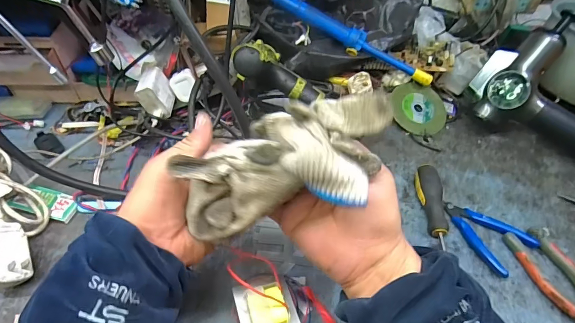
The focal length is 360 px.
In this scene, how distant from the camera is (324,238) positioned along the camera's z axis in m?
0.298

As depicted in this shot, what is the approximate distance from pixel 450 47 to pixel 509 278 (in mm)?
419

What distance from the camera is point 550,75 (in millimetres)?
608

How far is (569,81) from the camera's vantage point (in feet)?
1.980

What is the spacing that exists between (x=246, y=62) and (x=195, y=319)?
0.322m

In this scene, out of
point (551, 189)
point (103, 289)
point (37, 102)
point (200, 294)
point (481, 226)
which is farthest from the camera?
point (37, 102)

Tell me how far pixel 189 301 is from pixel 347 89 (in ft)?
1.361

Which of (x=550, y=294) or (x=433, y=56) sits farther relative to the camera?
(x=433, y=56)

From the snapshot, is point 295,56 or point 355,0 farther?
point 355,0

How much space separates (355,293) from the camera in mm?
294

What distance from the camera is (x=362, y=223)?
0.282 m

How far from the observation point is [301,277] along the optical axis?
0.423 meters

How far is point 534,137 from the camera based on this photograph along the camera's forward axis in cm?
60.5

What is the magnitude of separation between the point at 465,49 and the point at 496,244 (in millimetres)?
385

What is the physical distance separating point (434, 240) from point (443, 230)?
19 mm

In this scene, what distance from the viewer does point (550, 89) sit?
2.048 ft

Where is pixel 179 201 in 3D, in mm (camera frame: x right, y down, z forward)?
(-92, 34, 303)

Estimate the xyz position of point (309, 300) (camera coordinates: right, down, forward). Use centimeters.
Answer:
(2.4, 15.6, 39.8)

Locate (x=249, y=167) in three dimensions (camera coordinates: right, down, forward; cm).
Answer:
(-3.0, 0.5, 27.9)

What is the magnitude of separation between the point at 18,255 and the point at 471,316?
17.55 inches

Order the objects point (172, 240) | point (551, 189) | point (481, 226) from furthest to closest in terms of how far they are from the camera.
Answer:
point (551, 189), point (481, 226), point (172, 240)

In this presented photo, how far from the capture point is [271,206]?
27.7 centimetres

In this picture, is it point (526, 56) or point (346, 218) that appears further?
point (526, 56)
